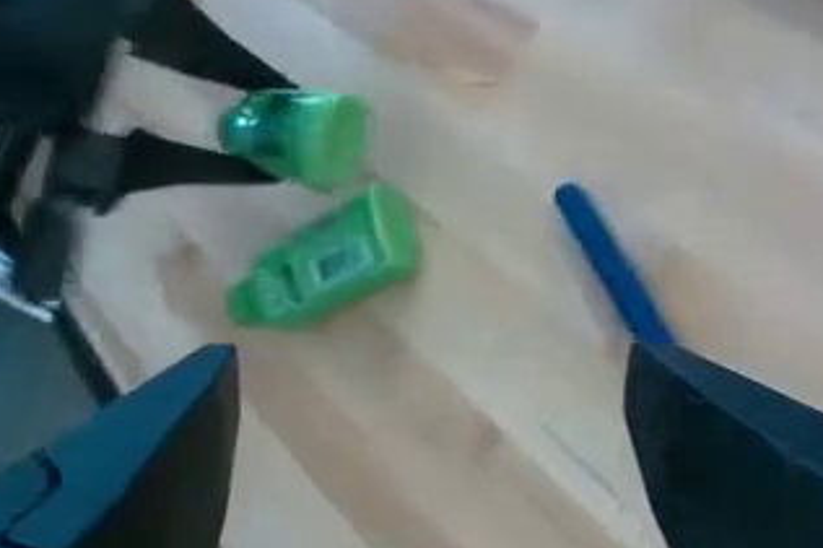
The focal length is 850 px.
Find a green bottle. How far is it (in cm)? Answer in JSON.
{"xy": [349, 253], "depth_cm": 33.8}
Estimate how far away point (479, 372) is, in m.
0.32
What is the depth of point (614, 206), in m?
0.29
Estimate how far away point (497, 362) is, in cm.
31.4
